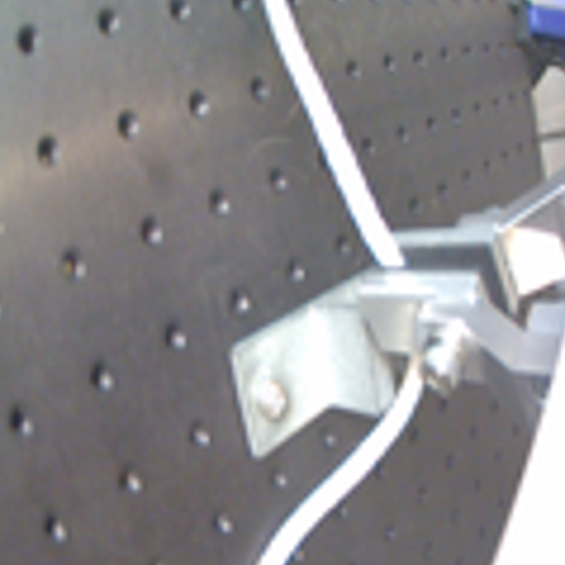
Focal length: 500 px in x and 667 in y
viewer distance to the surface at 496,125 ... 0.273 m
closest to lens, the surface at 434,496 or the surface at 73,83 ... the surface at 73,83
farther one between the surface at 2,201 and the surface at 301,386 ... the surface at 301,386
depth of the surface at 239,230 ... 0.163 m
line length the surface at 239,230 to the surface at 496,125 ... 0.188 m
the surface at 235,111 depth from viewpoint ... 0.162 m
